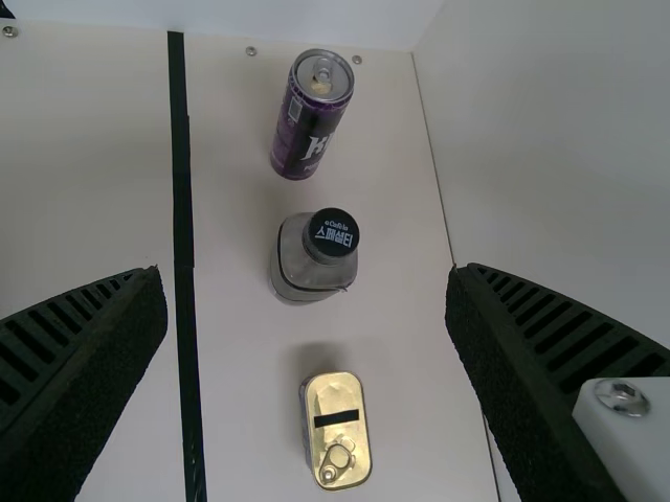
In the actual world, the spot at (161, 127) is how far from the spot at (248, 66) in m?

0.134

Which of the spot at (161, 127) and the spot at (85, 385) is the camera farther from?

spot at (161, 127)

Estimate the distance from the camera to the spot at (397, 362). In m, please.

0.454

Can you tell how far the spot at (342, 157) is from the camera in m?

0.506

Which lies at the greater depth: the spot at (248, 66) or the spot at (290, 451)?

spot at (248, 66)

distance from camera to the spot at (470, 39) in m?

0.459

